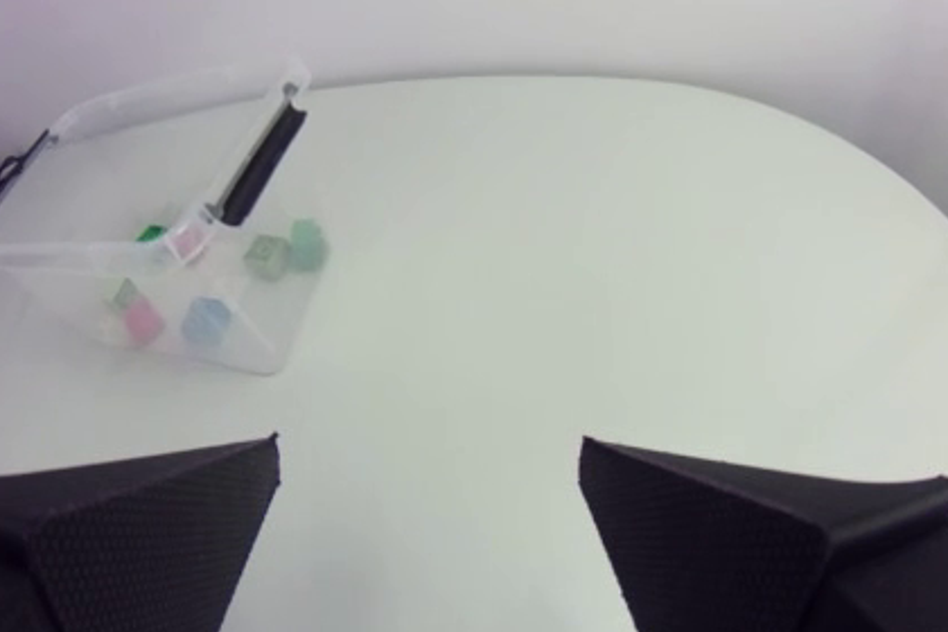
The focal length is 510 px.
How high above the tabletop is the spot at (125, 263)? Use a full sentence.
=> The spot at (125, 263) is 0.170 m above the tabletop.
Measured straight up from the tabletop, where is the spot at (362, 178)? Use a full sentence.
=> Relative to the tabletop, the height of the spot at (362, 178) is 0.000 m.
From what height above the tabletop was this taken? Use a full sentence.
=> The lens's height over the tabletop is 0.323 m.
